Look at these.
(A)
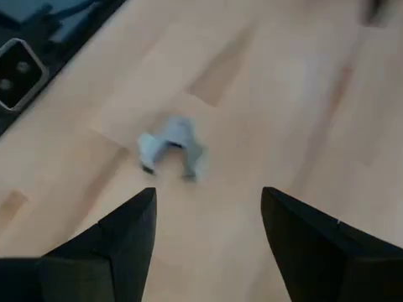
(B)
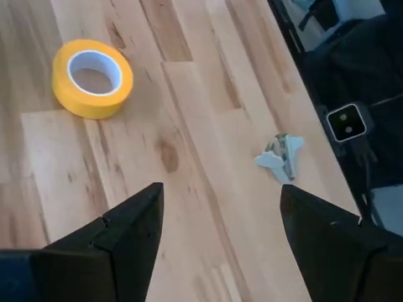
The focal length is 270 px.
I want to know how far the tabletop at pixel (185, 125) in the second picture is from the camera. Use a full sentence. Along the camera's viewing axis, the tabletop at pixel (185, 125) in the second picture is 278 millimeters out.
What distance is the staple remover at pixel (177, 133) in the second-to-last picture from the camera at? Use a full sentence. The z-distance from the camera to the staple remover at pixel (177, 133) in the second-to-last picture is 208 millimeters.
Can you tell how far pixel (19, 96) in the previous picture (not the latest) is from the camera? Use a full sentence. The camera sees pixel (19, 96) in the previous picture (not the latest) at a depth of 201 millimeters.
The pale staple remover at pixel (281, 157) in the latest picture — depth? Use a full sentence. The z-distance from the camera to the pale staple remover at pixel (281, 157) in the latest picture is 314 millimeters.
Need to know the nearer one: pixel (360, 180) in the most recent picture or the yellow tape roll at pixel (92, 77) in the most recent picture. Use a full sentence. Weighing pixel (360, 180) in the most recent picture against the yellow tape roll at pixel (92, 77) in the most recent picture for camera distance, the nearer is the yellow tape roll at pixel (92, 77) in the most recent picture.
